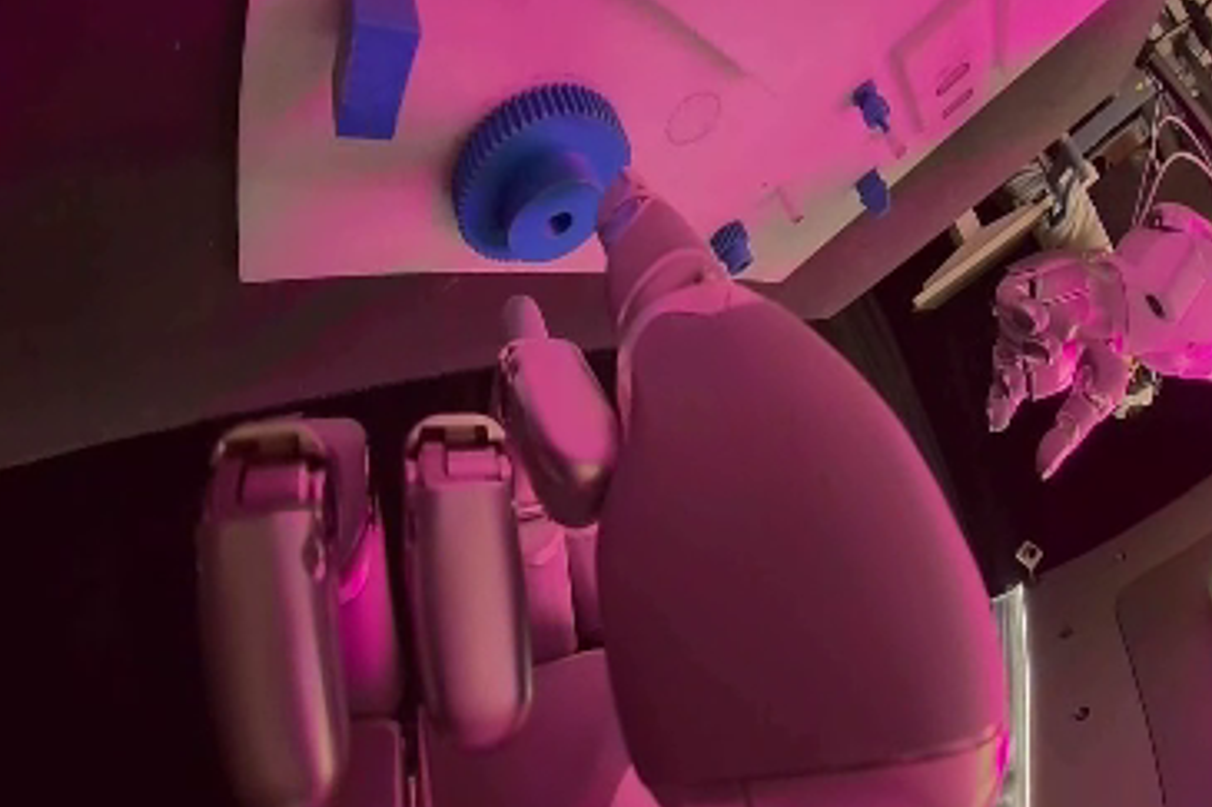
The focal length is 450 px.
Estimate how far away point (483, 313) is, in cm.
20.9
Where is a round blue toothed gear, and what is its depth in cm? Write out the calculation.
Location: (542, 171)
Edge pixels: (491, 256), (579, 88)
Span in pixels = sqrt((579 - 491)^2 + (256 - 88)^2) = 190 px
Real span: about 5.1 cm
Distance from the camera = focal length * real span / span in pixels = 450 * 5.1 / 190 = 12.1 cm
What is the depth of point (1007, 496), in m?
2.127
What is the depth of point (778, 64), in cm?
13.6
